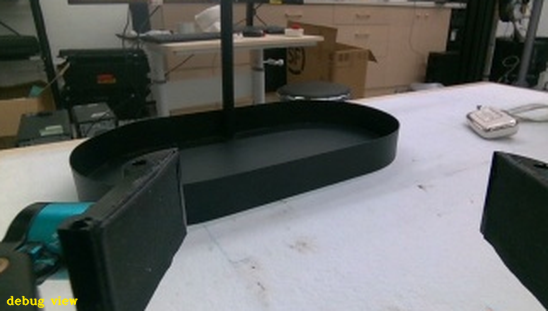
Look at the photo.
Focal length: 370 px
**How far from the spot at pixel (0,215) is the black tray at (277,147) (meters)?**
around 0.229 m

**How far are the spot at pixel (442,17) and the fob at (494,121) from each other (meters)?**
around 3.133 m

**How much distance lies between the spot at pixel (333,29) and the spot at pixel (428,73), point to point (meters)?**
around 1.347 m

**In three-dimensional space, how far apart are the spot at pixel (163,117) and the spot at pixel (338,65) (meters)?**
around 1.949 m

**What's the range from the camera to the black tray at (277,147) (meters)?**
around 0.380 m

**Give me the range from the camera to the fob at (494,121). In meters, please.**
around 0.405 m

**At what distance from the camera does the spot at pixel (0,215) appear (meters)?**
around 0.268 m

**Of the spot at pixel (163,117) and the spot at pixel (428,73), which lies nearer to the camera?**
the spot at pixel (163,117)

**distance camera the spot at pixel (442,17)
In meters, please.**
around 3.064 m

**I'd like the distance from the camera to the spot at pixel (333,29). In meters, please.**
around 2.170 m

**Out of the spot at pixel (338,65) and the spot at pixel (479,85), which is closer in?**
the spot at pixel (479,85)

